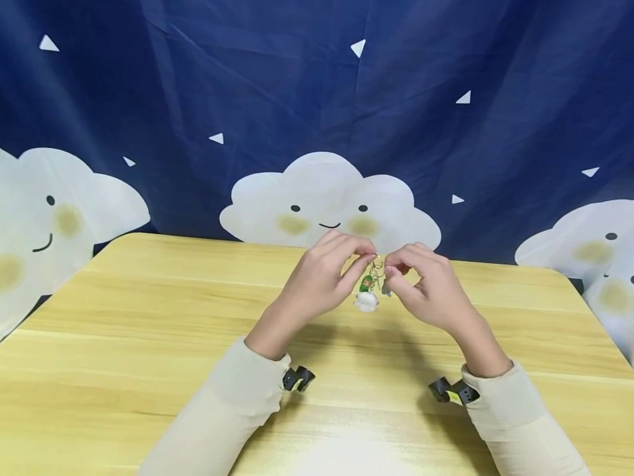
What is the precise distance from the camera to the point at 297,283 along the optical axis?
1.175 feet

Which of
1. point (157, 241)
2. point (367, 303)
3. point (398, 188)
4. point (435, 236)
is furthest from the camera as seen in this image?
point (157, 241)

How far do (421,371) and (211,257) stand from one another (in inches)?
18.76

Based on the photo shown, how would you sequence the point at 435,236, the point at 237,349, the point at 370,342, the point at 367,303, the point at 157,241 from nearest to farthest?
the point at 237,349 < the point at 367,303 < the point at 370,342 < the point at 435,236 < the point at 157,241

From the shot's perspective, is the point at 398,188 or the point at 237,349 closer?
the point at 237,349

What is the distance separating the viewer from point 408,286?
0.35m

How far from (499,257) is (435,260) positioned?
415 mm

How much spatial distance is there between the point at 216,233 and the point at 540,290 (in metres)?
0.69

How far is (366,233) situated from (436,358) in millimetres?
294

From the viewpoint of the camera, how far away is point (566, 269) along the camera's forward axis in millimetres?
633

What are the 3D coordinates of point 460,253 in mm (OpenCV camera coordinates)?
(331, 41, 680)

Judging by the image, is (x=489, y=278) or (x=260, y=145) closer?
(x=260, y=145)

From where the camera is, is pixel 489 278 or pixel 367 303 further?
pixel 489 278

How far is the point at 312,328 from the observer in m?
0.54

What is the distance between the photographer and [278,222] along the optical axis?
0.65 m

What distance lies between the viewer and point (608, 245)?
0.56 metres

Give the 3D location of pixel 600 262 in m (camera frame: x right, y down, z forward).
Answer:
(0.593, 0.056, 0.587)

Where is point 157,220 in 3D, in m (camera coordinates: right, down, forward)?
(-0.343, -0.043, 0.717)

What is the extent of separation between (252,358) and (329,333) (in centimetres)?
21.6

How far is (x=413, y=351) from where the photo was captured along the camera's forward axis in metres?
0.49

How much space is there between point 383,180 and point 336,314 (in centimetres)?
28.5

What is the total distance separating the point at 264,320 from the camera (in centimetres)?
36.7

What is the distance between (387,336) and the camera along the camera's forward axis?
52.0 centimetres
